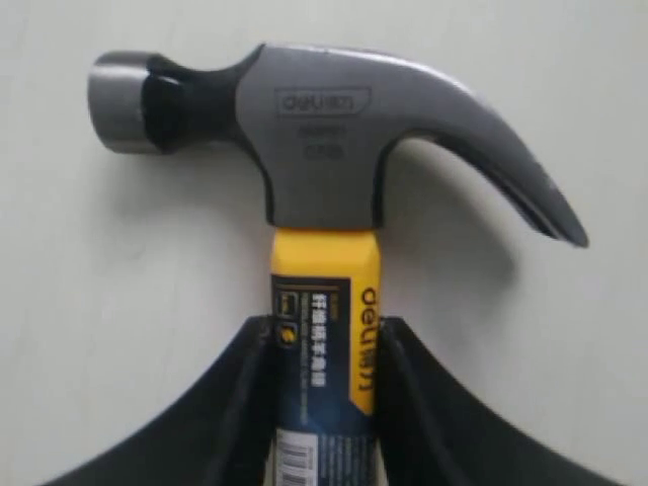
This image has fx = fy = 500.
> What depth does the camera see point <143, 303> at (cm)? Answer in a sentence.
Measured from the camera, point <143, 303> is 13.2 centimeters away.
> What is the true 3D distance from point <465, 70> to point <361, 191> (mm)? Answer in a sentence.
Point <465, 70> and point <361, 191> sit about 56 millimeters from each other.
